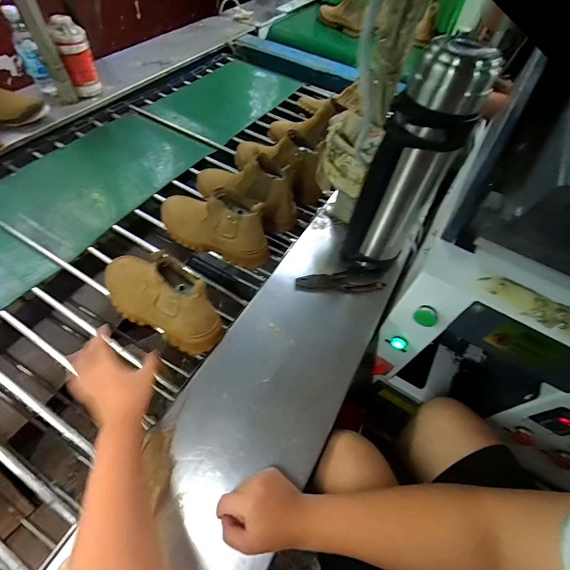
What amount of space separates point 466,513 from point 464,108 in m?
0.501

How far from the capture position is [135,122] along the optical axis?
104.7 centimetres

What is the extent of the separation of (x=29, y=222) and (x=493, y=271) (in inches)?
41.68

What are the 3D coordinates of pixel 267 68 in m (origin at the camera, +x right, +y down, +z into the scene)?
(-0.096, -1.180, 1.680)

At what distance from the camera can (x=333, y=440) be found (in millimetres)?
493

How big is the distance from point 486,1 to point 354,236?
1.336 meters

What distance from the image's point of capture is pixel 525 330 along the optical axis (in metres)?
0.479

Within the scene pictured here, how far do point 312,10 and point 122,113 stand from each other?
4.803 ft

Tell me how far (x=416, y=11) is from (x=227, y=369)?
0.612 metres

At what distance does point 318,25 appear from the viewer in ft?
6.012

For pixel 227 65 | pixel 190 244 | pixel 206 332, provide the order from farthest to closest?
1. pixel 227 65
2. pixel 190 244
3. pixel 206 332

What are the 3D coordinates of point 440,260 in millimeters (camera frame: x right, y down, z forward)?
(286, -46, 568)

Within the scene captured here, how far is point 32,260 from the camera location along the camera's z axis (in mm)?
768

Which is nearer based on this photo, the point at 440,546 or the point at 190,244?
the point at 440,546

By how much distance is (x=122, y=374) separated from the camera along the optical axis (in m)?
0.452

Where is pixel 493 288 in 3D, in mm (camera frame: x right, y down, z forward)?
(342, 6, 506)

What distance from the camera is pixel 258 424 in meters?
0.497

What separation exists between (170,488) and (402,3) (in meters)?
0.752

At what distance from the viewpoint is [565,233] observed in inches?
17.83

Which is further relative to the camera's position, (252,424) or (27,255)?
(27,255)

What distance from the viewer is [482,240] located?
1.786ft

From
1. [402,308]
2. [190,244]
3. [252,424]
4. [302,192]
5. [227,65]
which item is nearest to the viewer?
[252,424]

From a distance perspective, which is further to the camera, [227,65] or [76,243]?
[227,65]
